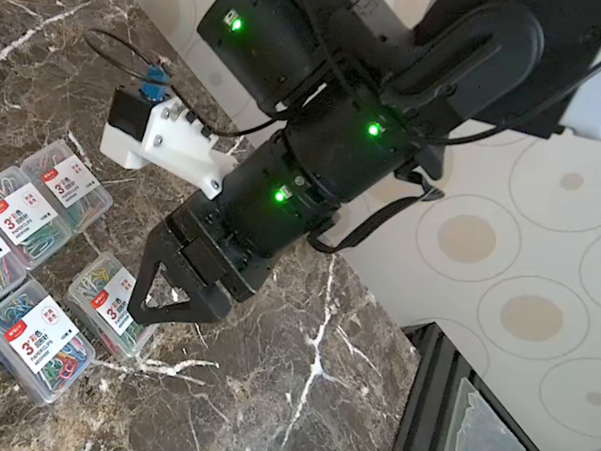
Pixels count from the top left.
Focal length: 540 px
**Question:** how far away is the point at (186,405) from the camera in this shot
(in centimetres) Answer in JSON.
**Answer:** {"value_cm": 42.0}

**Question:** So how far away from us is the point at (435,328) in this picture? (in centimetres) Answer in JSON.
**Answer:** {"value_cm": 76.2}

**Question:** I need the actual distance from the point at (186,318) to the point at (292,418), not the on-screen one. (in centimetres) Answer in JSON.
**Answer:** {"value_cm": 20.7}

**Question:** Distance of the point at (292,418) from the lens? (in centimetres) Answer in JSON.
**Answer:** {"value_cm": 50.2}

**Question:** quick q: the point at (186,318) under 25 cm from the cam? Answer in JSON.
**Answer:** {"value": false}

**Question:** need distance the point at (435,328) to the point at (214,345)
(in centimetres) Answer in JSON.
**Answer:** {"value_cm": 37.1}

